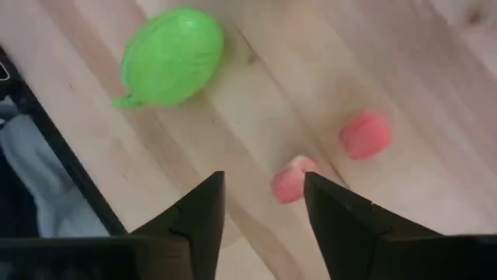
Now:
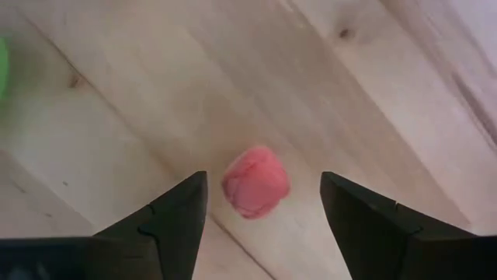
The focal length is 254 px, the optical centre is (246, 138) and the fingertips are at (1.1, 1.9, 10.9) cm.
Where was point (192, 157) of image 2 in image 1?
[322, 116]
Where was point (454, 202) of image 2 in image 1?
out of view
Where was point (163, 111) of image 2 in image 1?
[306, 83]
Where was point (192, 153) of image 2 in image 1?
[322, 113]
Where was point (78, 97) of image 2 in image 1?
[252, 70]
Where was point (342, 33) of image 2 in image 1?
[471, 18]
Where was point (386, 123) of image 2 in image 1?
out of view
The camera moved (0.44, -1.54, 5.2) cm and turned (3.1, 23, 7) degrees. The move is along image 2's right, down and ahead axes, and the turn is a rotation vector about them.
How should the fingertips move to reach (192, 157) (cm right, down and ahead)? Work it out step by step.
Same point in image 1: (322, 116)
Lens distortion: small
Corrected for the turn = (322, 116) rotated by (-3.1, -23, -7) degrees = (216, 128)
Parallax in y = 128 - 157 = -29 px
Pixels from centre = 128 - 138 = -10 px
Depth = (focal length × move down - pixels from centre × move ahead) / parallax = (254 × (-1.54) - (-10) × 5.2) / (-29) = (-391.16 - (-52)) / (-29) = -339.16 / (-29) = 11.7 cm
Right of the camera = (x - centre x) × depth / focal length = (192 - 246) × 11.7 / 254 = -2.5 cm
Down from the camera = (y - centre y) × depth / focal length = (157 - 138) × 11.7 / 254 = 0.9 cm
From the fingertips = (right, down, depth) - fingertips = (-2.5, 0.9, 11.7) - (1.1, 1.9, 10.9) = (-3.6, -1.0, 0.8) cm
Would the fingertips close on that exact spot? maybe
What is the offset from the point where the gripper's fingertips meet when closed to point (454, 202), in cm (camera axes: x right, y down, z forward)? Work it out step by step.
Same point in image 1: out of view, so can't triangulate
Depth ≈ 14.4 cm
Right of the camera ≈ 12.0 cm
Down from the camera ≈ 3.7 cm
From the fingertips = (right, down, depth) - fingertips = (12.0, 3.7, 14.4) - (1.1, 1.9, 10.9) = (10.9, 1.8, 3.5) cm
Would the fingertips close on that exact spot? no
